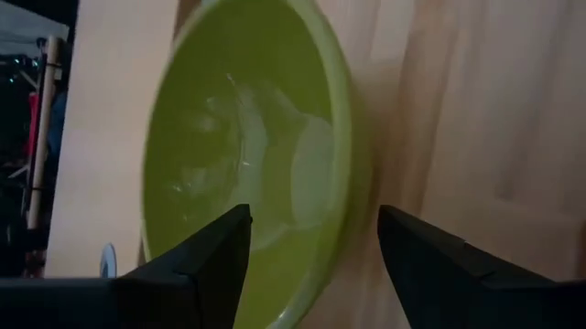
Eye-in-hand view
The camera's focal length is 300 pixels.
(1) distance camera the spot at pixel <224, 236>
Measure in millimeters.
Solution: Approximately 76 mm
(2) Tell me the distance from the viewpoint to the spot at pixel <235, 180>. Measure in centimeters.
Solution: Approximately 22.5 cm
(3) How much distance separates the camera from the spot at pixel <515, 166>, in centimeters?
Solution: Approximately 12.6 cm
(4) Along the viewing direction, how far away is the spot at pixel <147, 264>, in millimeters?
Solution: Approximately 61 mm
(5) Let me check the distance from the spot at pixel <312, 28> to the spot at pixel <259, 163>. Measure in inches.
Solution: Approximately 4.9 in
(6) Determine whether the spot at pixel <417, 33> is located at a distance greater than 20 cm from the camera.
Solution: No
